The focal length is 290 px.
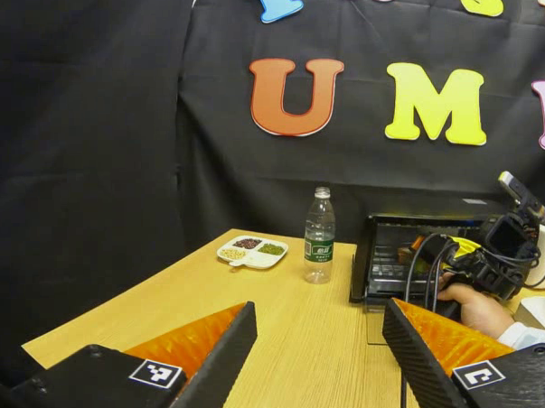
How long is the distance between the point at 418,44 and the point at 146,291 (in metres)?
1.068

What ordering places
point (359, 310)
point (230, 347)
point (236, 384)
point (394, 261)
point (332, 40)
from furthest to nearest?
1. point (332, 40)
2. point (394, 261)
3. point (359, 310)
4. point (236, 384)
5. point (230, 347)

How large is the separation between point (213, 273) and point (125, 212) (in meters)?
0.396

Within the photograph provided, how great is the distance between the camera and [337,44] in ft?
2.556

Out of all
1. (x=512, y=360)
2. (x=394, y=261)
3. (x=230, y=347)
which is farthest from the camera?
(x=394, y=261)

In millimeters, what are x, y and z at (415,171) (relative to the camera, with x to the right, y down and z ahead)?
(424, -109, 781)

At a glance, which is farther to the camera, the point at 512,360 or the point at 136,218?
the point at 136,218

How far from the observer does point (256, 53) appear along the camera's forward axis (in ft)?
2.773

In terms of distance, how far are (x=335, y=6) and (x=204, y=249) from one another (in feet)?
3.132

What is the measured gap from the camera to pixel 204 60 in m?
0.853

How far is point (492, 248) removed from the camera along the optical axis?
1.018ft

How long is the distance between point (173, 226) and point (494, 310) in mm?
916

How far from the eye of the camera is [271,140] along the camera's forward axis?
0.877 meters

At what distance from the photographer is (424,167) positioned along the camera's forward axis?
77.2 centimetres

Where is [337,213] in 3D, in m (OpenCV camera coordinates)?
(0.195, 0.034, 0.856)

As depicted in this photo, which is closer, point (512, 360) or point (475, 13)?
point (512, 360)

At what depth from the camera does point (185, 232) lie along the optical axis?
1002 millimetres

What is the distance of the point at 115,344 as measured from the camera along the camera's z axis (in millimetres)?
329

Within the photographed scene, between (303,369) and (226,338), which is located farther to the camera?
(303,369)

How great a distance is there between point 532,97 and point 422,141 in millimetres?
463

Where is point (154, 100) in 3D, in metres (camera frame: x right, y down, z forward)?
(-0.381, -0.347, 0.790)

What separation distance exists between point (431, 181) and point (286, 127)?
0.489 meters

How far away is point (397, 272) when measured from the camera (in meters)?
0.496
